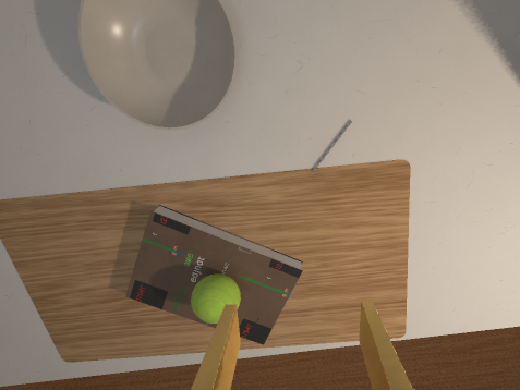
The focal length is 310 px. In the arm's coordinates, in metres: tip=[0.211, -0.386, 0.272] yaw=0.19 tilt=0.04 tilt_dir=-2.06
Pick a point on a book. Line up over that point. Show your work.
Book: at (202, 254)
Spot straight below the gripper: (301, 170)
Gap right in the image ≈ -0.144 m
Gap up in the image ≈ -0.113 m
Image right, in the arm's axes = (cos(yaw), sin(yaw)) = (cos(0.19), sin(0.19)) = (0.982, 0.189)
Image up, in the arm's axes = (-sin(yaw), cos(yaw)) = (-0.189, 0.982)
Move = gap right × image right + gap up × image up = -0.144 × (0.982, 0.189) + (-0.113) × (-0.189, 0.982) = (-0.120, -0.138) m
Target = tip + move = (0.211, -0.386) + (-0.120, -0.138) = (0.091, -0.524) m
Distance to move = √((-0.120)² + (-0.138)²) = 0.183 m
Lined up before the move (within 0.02 m)? 0.183 ≥ 0.02, so no
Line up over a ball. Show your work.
Ball: at (214, 296)
Spot straight below the gripper: (301, 170)
Gap right in the image ≈ -0.115 m
Gap up in the image ≈ -0.143 m
Image right, in the arm's axes = (cos(yaw), sin(yaw)) = (cos(0.19), sin(0.19)) = (0.982, 0.189)
Image up, in the arm's axes = (-sin(yaw), cos(yaw)) = (-0.189, 0.982)
Move = gap right × image right + gap up × image up = -0.115 × (0.982, 0.189) + (-0.143) × (-0.189, 0.982) = (-0.086, -0.162) m
Target = tip + move = (0.211, -0.386) + (-0.086, -0.162) = (0.125, -0.548) m
Distance to move = √((-0.086)² + (-0.162)²) = 0.183 m
Lined up before the move (within 0.02 m)? 0.183 ≥ 0.02, so no
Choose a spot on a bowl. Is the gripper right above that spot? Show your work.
Bowl: at (157, 40)
Spot straight below the gripper: (301, 170)
Gap right in the image ≈ -0.166 m
Gap up in the image ≈ 0.159 m
Image right, in the arm's axes = (cos(yaw), sin(yaw)) = (cos(0.19), sin(0.19)) = (0.982, 0.189)
Image up, in the arm's axes = (-sin(yaw), cos(yaw)) = (-0.189, 0.982)
Move = gap right × image right + gap up × image up = -0.166 × (0.982, 0.189) + 0.159 × (-0.189, 0.982) = (-0.193, 0.125) m
Target = tip + move = (0.211, -0.386) + (-0.193, 0.125) = (0.018, -0.261) m
Distance to move = √((-0.193)² + 0.125²) = 0.230 m
Lined up (within 0.02 m)? 0.230 ≥ 0.02, so no
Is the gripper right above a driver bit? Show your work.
Driver bit: at (331, 145)
Spot straight below the gripper: (301, 170)
Gap right in the image ≈ 0.041 m
Gap up in the image ≈ 0.034 m
Image right, in the arm's axes = (cos(yaw), sin(yaw)) = (cos(0.19), sin(0.19)) = (0.982, 0.189)
Image up, in the arm's axes = (-sin(yaw), cos(yaw)) = (-0.189, 0.982)
Move = gap right × image right + gap up × image up = 0.041 × (0.982, 0.189) + 0.034 × (-0.189, 0.982) = (0.034, 0.041) m
Target = tip + move = (0.211, -0.386) + (0.034, 0.041) = (0.245, -0.345) m
Distance to move = √(0.034² + 0.041²) = 0.053 m
Lined up (within 0.02 m)? 0.053 ≥ 0.02, so no
